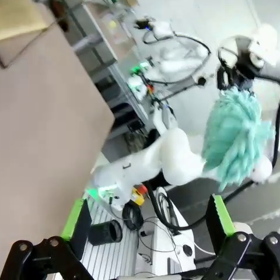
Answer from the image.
Query: What distance is the surface at [57, 256] from the camera at?
Options: 8.0 cm | 5.7 cm
Result: 8.0 cm
Query: What distance is the surface at [83, 83] from the camera at?
Options: 90.4 cm | 41.7 cm | 424.5 cm | 195.9 cm
Result: 90.4 cm
Query: What distance is the surface at [5, 30] from the camera at?
Options: 13.1 cm | 28.5 cm | 62.1 cm
Result: 28.5 cm
Query: What distance is the surface at [21, 259] from the camera at?
Options: 3.7 cm | 7.4 cm
Result: 7.4 cm
Query: What distance is the surface at [52, 56] from the camera at?
Options: 37.4 cm | 73.3 cm | 9.8 cm | 19.1 cm
Result: 73.3 cm
